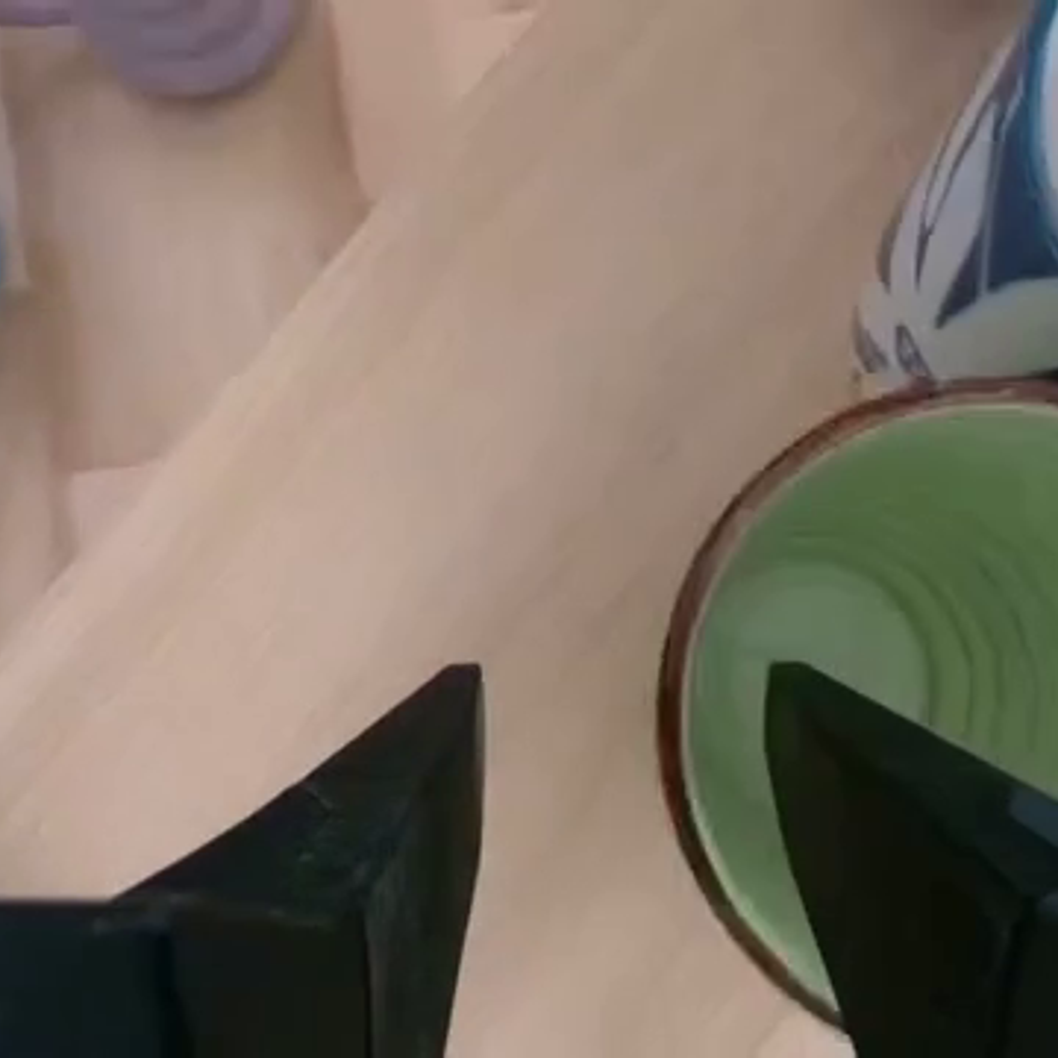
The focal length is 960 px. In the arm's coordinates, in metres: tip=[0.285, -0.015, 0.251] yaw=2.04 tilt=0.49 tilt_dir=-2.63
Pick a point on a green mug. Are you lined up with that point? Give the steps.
Green mug: pixel (1018, 662)
Where the gripper would land: (599, 676)
Offset right in the image ≈ 0.078 m
Offset up in the image ≈ 0.003 m
Image right, in the arm's axes = (cos(yaw), sin(yaw)) = (cos(2.04), sin(2.04)) = (-0.452, 0.892)
Image up, in the arm's axes = (-sin(yaw), cos(yaw)) = (-0.892, -0.452)
Move = offset right × image right + offset up × image up = 0.078 × (-0.452, 0.892) + 0.003 × (-0.892, -0.452) = (-0.038, 0.068) m
Goal = tip + move = (0.285, -0.015) + (-0.038, 0.068) = (0.247, 0.053) m
Length of the move = √((-0.038)² + 0.068²) = 0.078 m
Lined up (within 0.02 m)? 0.078 ≥ 0.02, so no
